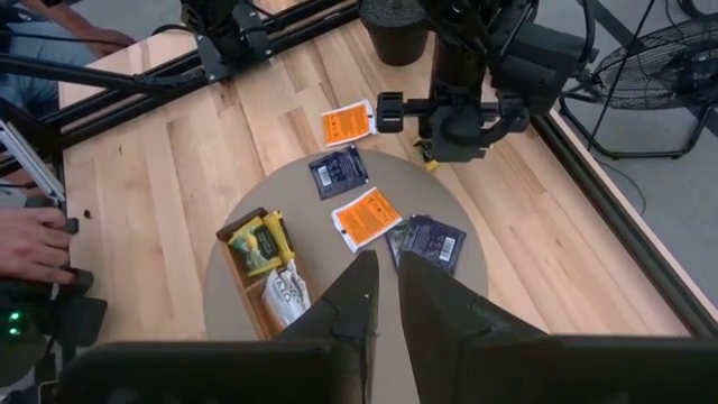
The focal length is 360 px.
<question>For my lab report, what is the width of the dark blue tea packet at (x=340, y=174)? Use centimetres. Number only.</question>
<answer>7.3</answer>
<question>What's the 3D distance the orange packet at (x=367, y=217) to the dark blue tea packet at (x=340, y=174)? Use centimetres. Number only.</question>
<answer>7.9</answer>
<question>width of the orange packet at (x=367, y=217)? Use centimetres. Number only.</question>
<answer>7.7</answer>
